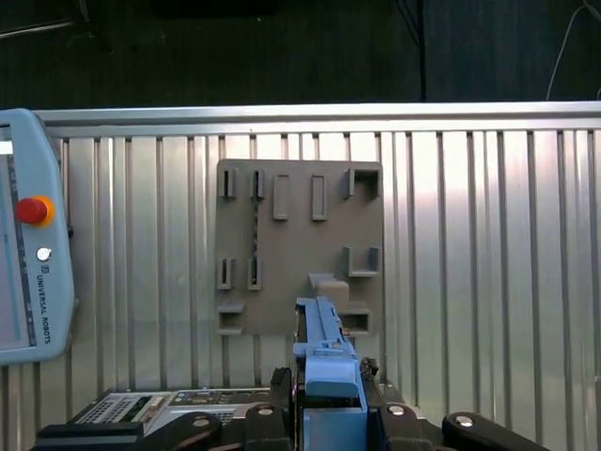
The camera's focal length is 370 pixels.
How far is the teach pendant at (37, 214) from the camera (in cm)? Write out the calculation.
True size ≈ 28.6 cm
Endpoints: (37, 116), (37, 361)
Apparent size = 361 - 116 = 245 px
Distance = focal length × true size / apparent size = 370 × 28.6 / 245 = 43.2 cm
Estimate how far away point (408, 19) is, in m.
1.256
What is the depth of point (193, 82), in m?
1.296
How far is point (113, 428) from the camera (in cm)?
32.8
